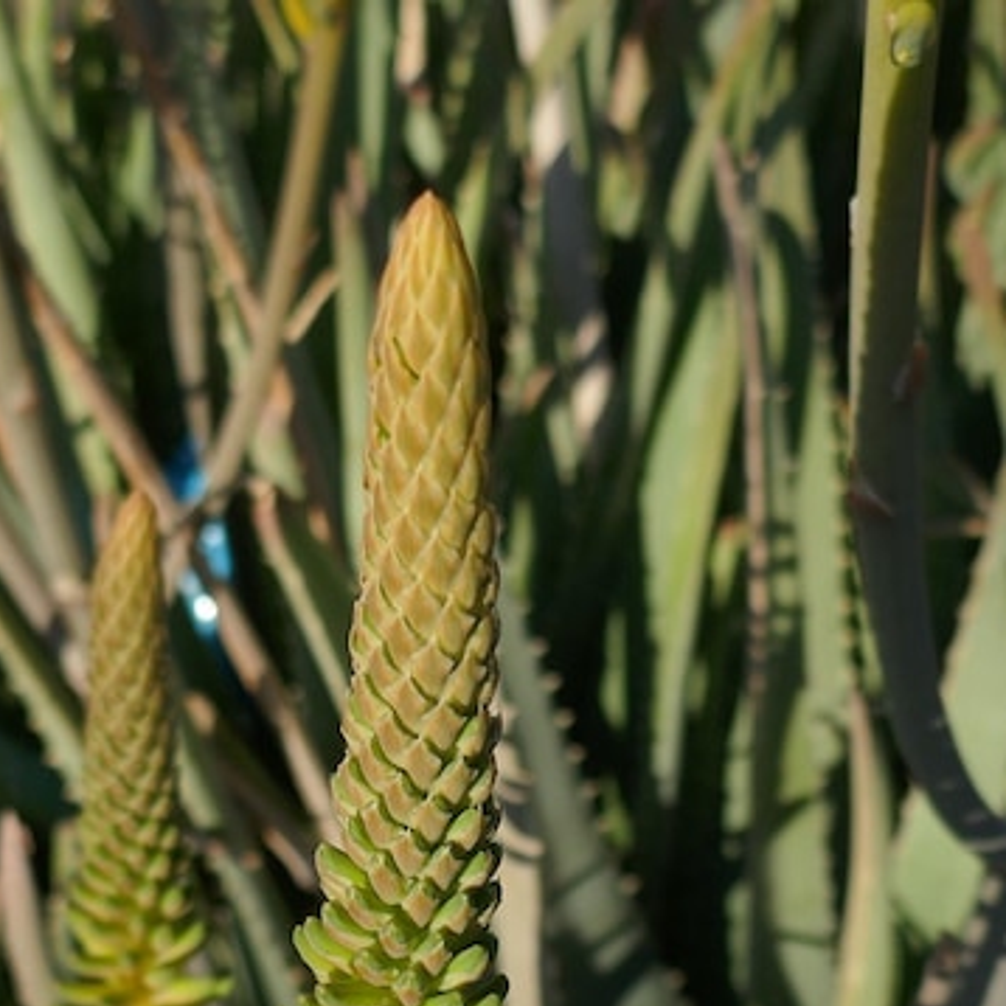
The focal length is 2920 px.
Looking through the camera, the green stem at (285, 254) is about 0.677 metres away.
